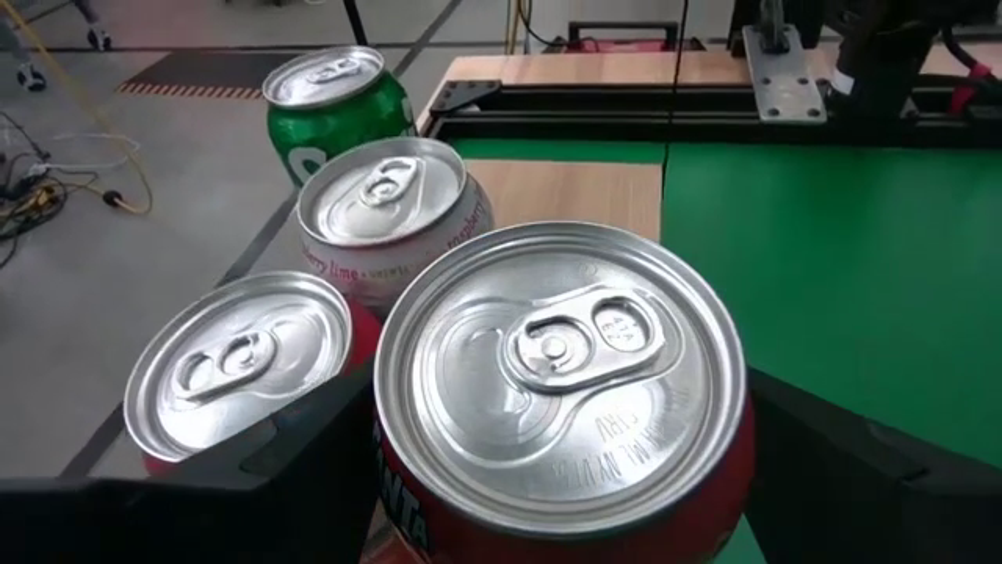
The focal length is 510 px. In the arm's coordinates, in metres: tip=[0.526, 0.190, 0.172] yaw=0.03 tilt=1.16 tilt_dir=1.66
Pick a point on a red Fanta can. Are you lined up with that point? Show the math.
Red Fanta can: at (564, 376)
Going straight down, the gripper lands at: (552, 375)
Gap right in the image: about 0.003 m
Gap up in the image: about -0.025 m
Image right, in the arm's axes = (cos(yaw), sin(yaw)) = (cos(0.03), sin(0.03)) = (1.000, 0.030)
Image up, in the arm's axes = (-sin(yaw), cos(yaw)) = (-0.030, 1.000)
Move = gap right * image right + gap up * image up = 0.003 * (1.000, 0.030) + (-0.025) * (-0.030, 1.000) = (0.004, -0.025) m
Target = tip + move = (0.526, 0.190) + (0.004, -0.025) = (0.530, 0.165) m
Distance to move = sqrt(0.004^2 + (-0.025)^2) = 0.025 m
Lined up (within 0.02 m)? 0.025 >= 0.02, so no
